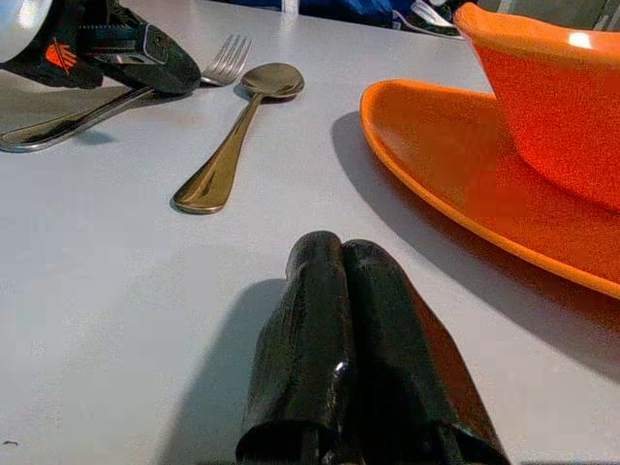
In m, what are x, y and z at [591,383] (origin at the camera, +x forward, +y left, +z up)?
(0.093, -0.068, -0.037)

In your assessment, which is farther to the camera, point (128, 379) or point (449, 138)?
point (449, 138)

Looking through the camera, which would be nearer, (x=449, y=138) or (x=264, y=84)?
(x=449, y=138)

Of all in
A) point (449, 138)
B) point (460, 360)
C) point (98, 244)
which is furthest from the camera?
point (449, 138)

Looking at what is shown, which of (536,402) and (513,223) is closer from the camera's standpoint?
(536,402)

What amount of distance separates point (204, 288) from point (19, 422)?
4.6 cm

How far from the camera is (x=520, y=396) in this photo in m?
0.088

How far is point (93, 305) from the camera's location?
97 millimetres

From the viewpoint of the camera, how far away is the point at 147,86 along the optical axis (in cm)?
21.7

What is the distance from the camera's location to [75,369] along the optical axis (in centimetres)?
8.3

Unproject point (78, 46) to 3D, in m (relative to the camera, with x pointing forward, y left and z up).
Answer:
(0.160, 0.095, 0.075)

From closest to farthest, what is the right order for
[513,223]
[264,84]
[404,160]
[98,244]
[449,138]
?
[98,244], [513,223], [404,160], [449,138], [264,84]

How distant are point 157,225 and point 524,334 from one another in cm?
11.3

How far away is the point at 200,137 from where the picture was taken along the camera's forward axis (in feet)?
0.609

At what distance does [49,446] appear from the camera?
7.0cm

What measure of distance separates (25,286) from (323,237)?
0.077 m

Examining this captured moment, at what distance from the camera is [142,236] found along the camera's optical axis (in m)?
0.121

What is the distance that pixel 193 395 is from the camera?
3.17 inches

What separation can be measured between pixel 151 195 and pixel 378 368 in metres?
0.110

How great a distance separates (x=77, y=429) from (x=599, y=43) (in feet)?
0.986

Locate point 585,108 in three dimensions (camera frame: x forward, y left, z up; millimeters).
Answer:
(127, -90, 39)

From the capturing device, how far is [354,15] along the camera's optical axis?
0.669 meters

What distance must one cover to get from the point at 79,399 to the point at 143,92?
7.38 inches
